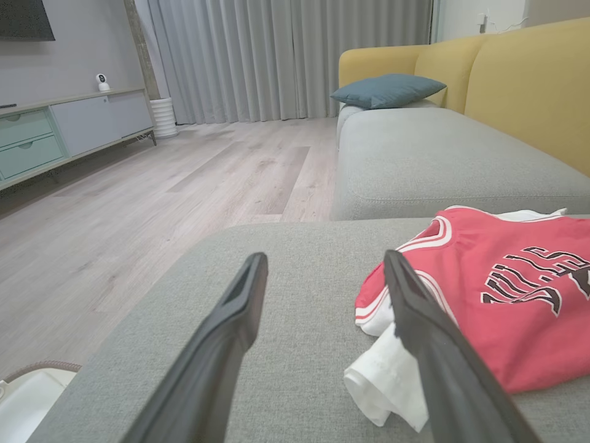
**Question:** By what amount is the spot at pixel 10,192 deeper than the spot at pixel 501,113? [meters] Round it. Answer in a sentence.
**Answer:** Seen from the camera, the spot at pixel 10,192 lies further off than the spot at pixel 501,113 by about 1.0 metres.

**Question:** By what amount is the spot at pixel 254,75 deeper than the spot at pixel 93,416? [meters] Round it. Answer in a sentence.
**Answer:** Seen from the camera, the spot at pixel 254,75 lies further off than the spot at pixel 93,416 by about 3.3 metres.

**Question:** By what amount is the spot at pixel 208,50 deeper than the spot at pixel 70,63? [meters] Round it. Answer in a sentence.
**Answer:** Seen from the camera, the spot at pixel 208,50 lies further off than the spot at pixel 70,63 by about 1.0 metres.

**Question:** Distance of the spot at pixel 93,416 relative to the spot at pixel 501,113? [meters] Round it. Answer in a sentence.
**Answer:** The straight-line distance between the spot at pixel 501,113 and the spot at pixel 93,416 is 1.3 metres.

